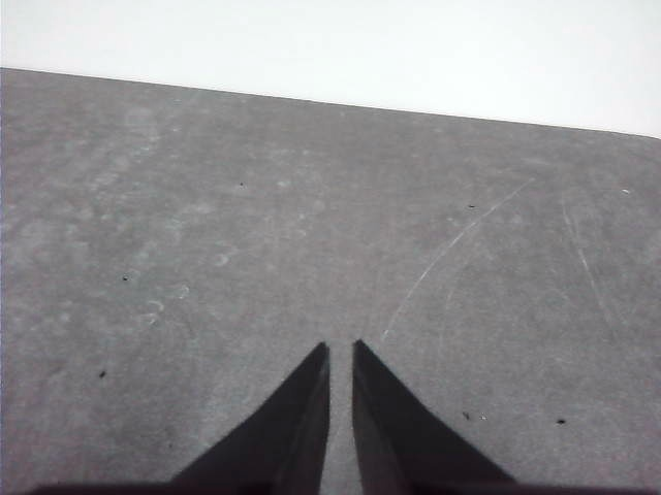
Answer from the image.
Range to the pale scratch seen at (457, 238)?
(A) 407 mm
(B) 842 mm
A
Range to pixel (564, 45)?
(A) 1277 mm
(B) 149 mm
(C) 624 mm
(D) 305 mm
C
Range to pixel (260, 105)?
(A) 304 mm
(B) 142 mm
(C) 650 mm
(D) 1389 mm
C
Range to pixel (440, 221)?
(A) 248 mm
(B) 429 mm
B
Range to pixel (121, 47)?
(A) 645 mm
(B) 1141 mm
A
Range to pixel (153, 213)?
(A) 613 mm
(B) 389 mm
B
